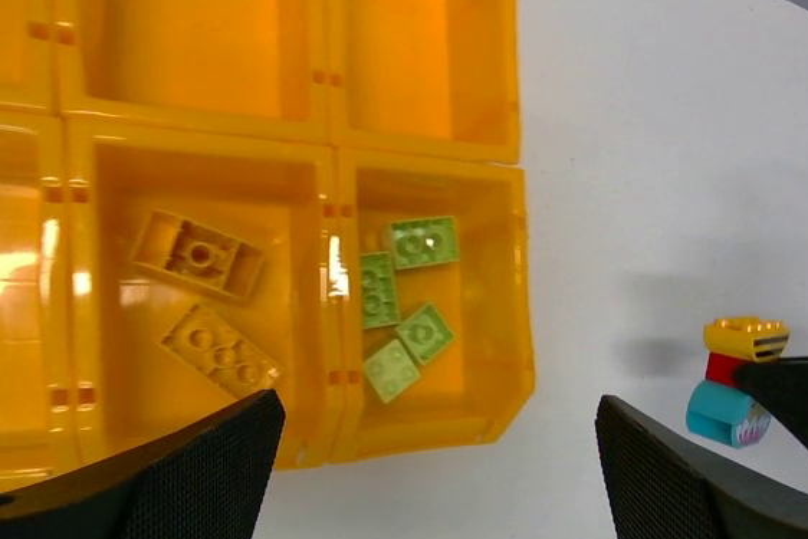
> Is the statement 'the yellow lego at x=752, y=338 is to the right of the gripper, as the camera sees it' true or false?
True.
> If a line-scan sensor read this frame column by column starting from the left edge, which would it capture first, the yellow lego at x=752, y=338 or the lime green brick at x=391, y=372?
The lime green brick.
